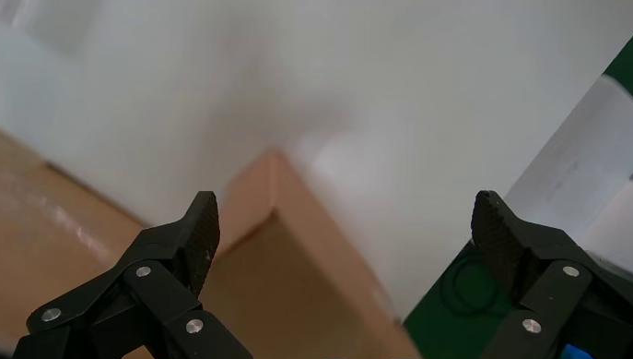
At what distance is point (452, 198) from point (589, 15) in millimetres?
220

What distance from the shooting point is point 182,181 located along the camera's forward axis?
1.206 ft

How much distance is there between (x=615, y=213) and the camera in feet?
2.819

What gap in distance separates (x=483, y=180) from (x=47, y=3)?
421mm

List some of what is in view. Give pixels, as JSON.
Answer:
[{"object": "small box", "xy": [289, 279]}]

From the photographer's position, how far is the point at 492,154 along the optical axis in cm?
40.7

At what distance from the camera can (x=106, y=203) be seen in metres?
0.357

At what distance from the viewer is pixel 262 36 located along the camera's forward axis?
349 mm

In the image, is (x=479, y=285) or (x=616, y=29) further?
(x=479, y=285)

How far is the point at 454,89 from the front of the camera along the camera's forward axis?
38.2cm

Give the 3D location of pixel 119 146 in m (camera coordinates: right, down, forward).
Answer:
(-0.174, -0.029, 0.350)

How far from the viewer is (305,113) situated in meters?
0.370

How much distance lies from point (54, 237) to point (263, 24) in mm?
240

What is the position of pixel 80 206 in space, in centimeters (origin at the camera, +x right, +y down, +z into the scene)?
(-20.1, 2.3, 33.7)

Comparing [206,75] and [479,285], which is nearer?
[206,75]

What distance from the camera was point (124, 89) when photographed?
1.115 ft

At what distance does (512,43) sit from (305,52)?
0.648 feet

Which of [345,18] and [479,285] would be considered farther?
[479,285]
